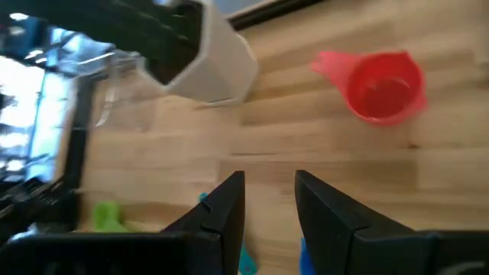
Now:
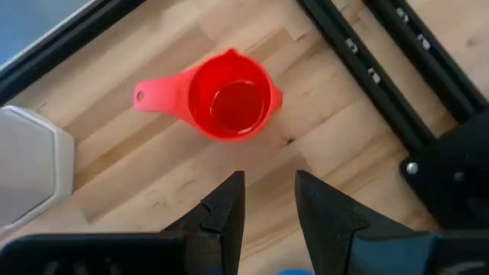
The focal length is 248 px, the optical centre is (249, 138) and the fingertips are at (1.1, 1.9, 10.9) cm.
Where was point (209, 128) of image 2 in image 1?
[353, 103]
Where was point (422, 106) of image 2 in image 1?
out of view
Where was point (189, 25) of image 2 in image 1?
[381, 20]
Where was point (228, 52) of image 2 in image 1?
[401, 52]
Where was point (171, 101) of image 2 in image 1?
[337, 72]
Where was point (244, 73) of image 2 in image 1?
[405, 75]
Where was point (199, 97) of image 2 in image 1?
[359, 78]
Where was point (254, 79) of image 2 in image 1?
[411, 83]
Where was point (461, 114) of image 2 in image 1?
out of view
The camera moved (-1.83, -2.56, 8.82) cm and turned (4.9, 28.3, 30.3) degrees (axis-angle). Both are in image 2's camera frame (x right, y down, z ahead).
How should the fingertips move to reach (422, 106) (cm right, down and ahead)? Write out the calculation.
In image 1: out of view, so can't triangulate
Depth by eye ≈ 24.3 cm
Right of the camera ≈ 17.1 cm
Down from the camera ≈ -3.2 cm
From the fingertips = (right, down, depth) − fingertips = (17.1, -3.2, 24.3) − (1.1, 1.9, 10.9) = (16.0, -5.1, 13.4) cm
Between the fingers? no
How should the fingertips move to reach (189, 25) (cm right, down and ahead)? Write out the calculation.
In image 1: (381, 20)
Lens distortion: small, but the parallax is too slight for a reliable depth
Depth by eye ≈ 28.2 cm
Right of the camera = (x − centre x) × depth ÷ focal length = (189 − 249) × 28.2 ÷ 248 = -6.8 cm
Down from the camera = (y − centre y) × depth ÷ focal length = (25 − 138) × 28.2 ÷ 248 = -12.8 cm
From the fingertips = (right, down, depth) − fingertips = (-6.8, -12.8, 28.2) − (1.1, 1.9, 10.9) = (-7.9, -14.7, 17.3) cm
Between the fingers? no
